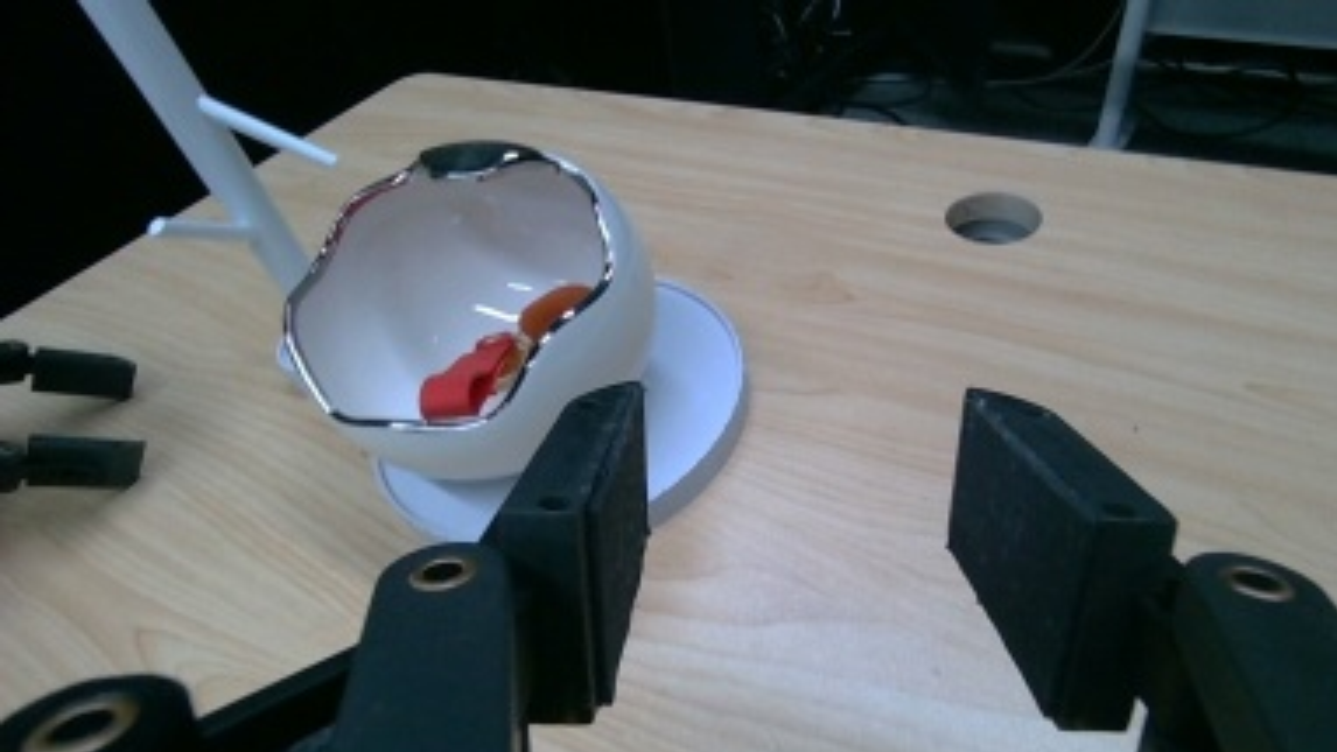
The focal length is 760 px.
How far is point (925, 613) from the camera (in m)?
0.260
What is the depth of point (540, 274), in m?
0.334
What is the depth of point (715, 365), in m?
0.341
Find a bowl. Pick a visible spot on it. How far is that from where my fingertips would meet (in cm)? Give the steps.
Where the fingertips would meet: at (800, 463), depth ≈ 11.2 cm
Bowl: at (470, 306), depth ≈ 33.6 cm
Forward = object depth − fingertip depth = 33.6 − 11.2 = 22.4 cm
Right of the fingertips ≈ -12.8 cm
Down from the fingertips ≈ -5.7 cm
Distance = √(forward² + right² + down²) = √(22.4² + (-12.8)² + (-5.7)²) = 26.4 cm
